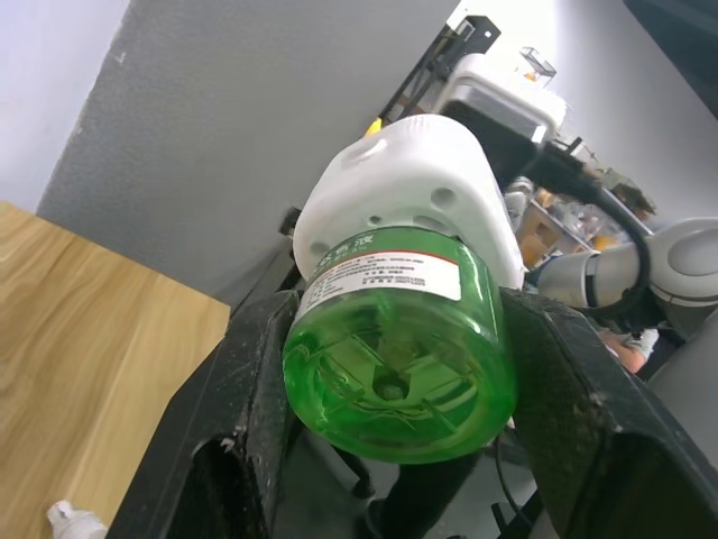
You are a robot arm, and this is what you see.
[request] For this image, determine the depth of the spot at pixel 484,75.
[reply] ~16.1cm
[request] Do you think the spot at pixel 433,321 or the spot at pixel 120,73 is closer to the camera?
[reply] The spot at pixel 433,321
[request] What depth would a depth sensor at the camera report for the spot at pixel 421,382?
[reply] ~8.2cm
[request] At what distance from the camera does the bottle at 395,356 appear?
[reply] ~8.0cm
[request] Depth of the spot at pixel 536,303 from the viewer?
[reply] ~8.1cm
[request] How far away from the viewer does the spot at pixel 44,55 sit?
[reply] ~43.4cm
[request] Depth of the spot at pixel 534,402 from the viewer?
[reply] ~7.5cm
